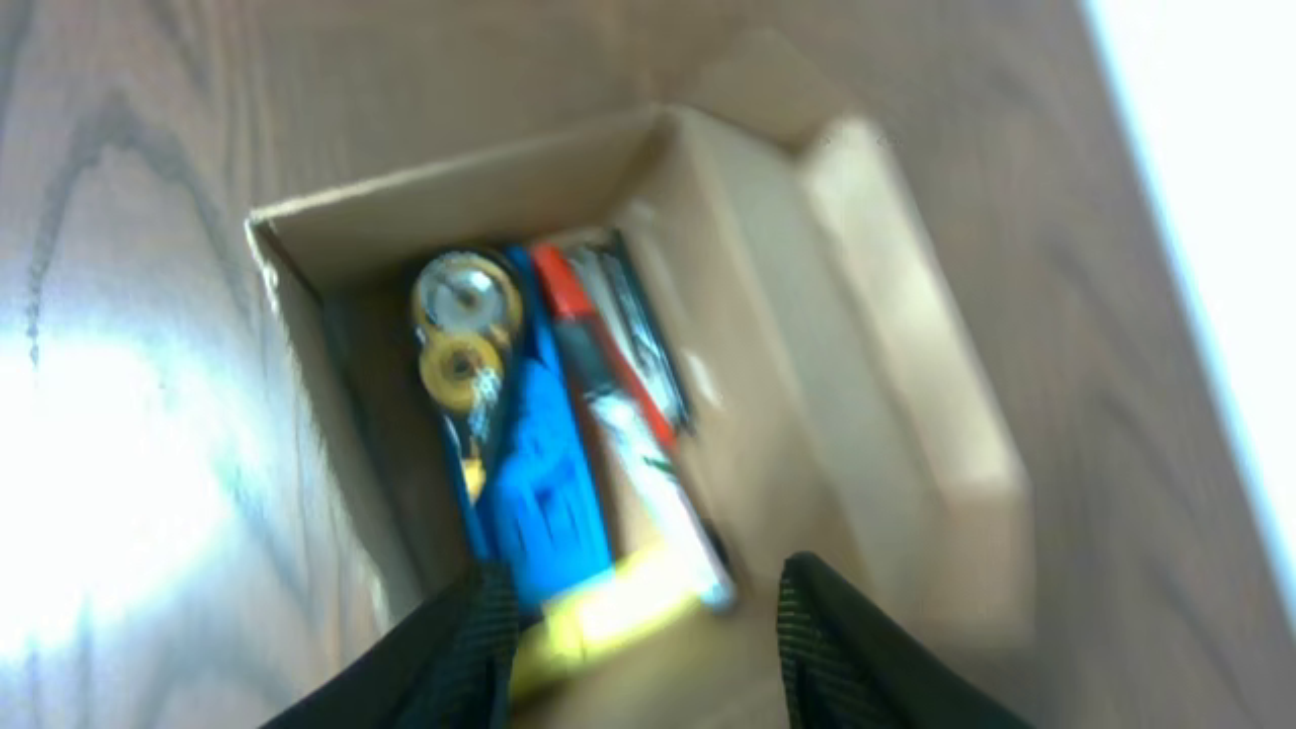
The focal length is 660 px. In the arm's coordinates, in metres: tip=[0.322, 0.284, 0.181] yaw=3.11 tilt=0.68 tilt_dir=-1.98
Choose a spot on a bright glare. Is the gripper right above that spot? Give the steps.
Bright glare: at (114, 507)
Going straight down, the gripper lands at: (513, 531)
Error right in the image ≈ -0.144 m
Error up in the image ≈ 0.007 m
Image right, in the arm's axes = (cos(yaw), sin(yaw)) = (cos(3.11), sin(3.11)) = (-1.000, 0.032)
Image up, in the arm's axes = (-sin(yaw), cos(yaw)) = (-0.032, -1.000)
Move = error right · image right + error up · image up = -0.144 · (-1.000, 0.032) + 0.007 · (-0.032, -1.000) = (0.144, -0.012) m
Goal = tip + move = (0.322, 0.284) + (0.144, -0.012) = (0.466, 0.272) m
Length of the move = √(0.144² + (-0.012)²) = 0.144 m
Lined up (within 0.02 m)? 0.144 ≥ 0.02, so no
